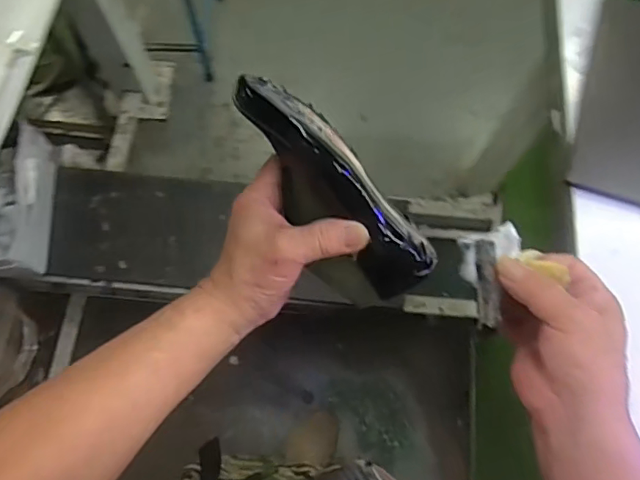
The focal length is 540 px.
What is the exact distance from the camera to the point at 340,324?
141.5 centimetres

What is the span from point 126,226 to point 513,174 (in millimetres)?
857

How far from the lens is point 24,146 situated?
3.571ft

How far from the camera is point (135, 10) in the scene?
166.1 centimetres

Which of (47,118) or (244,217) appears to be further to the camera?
(47,118)

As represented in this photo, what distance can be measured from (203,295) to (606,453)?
0.283 metres

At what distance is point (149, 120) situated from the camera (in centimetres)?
162.8

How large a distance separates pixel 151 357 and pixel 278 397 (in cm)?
108.2

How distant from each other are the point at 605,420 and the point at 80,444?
1.060 ft

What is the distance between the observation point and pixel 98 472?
0.334m

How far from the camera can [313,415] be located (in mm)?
1377

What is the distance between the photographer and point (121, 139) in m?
1.558

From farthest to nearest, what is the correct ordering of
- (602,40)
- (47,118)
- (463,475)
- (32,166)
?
1. (47,118)
2. (463,475)
3. (32,166)
4. (602,40)

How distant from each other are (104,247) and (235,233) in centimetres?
91.9

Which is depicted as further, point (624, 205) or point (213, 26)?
point (213, 26)

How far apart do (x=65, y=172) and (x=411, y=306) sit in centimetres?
82.7

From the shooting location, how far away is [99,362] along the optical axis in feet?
1.139

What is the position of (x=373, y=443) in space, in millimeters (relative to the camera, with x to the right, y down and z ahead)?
(132, 504, 1329)

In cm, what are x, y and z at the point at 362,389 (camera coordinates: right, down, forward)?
(11.1, 38.6, 138.9)

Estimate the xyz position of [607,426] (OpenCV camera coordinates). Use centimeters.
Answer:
(18.1, 11.7, 33.9)

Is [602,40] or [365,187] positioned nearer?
[365,187]

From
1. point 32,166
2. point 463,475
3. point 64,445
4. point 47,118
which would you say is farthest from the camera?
point 47,118

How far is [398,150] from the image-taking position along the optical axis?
1605 mm
